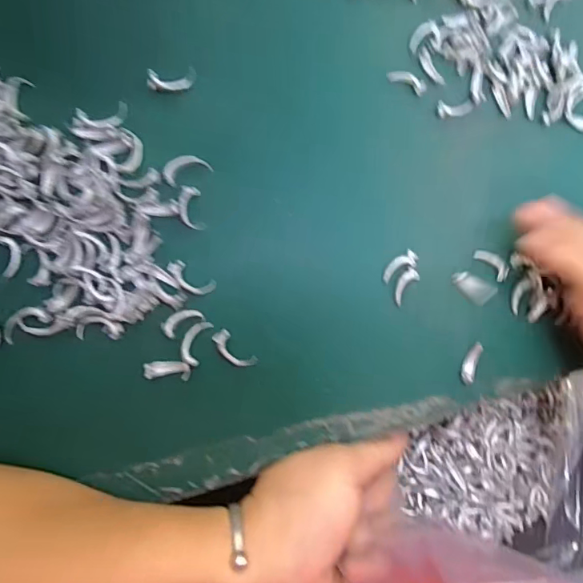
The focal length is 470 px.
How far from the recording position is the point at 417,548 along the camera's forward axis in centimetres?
27.7

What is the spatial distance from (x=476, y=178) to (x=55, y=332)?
22.8 cm

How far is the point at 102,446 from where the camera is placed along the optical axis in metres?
0.25

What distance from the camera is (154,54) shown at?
23.6 cm

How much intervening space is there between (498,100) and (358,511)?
225 mm

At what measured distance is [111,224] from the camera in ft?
0.78

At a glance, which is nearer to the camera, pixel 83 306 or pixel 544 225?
pixel 544 225

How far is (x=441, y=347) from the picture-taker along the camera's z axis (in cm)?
25.1

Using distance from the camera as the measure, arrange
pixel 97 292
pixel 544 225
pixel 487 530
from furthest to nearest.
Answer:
1. pixel 487 530
2. pixel 97 292
3. pixel 544 225

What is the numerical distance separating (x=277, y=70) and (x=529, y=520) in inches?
13.11

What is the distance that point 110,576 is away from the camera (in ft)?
0.67

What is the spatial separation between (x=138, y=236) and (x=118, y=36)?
10.1cm

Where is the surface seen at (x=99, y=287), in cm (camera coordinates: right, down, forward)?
(-9.2, -0.3, 23.6)

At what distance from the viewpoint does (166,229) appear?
0.24 meters

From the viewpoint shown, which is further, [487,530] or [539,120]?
[487,530]

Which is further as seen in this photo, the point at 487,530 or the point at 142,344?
the point at 487,530

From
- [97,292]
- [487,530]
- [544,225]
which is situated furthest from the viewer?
[487,530]

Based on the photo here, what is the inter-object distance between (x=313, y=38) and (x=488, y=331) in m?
0.19

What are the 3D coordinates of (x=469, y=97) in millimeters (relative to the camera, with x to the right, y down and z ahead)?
(99, -108, 246)

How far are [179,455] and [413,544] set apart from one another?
145 millimetres

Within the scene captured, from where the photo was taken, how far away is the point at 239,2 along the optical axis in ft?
0.80

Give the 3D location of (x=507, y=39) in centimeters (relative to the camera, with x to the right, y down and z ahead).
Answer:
(12.1, -14.1, 24.5)

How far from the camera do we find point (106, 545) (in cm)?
21.2
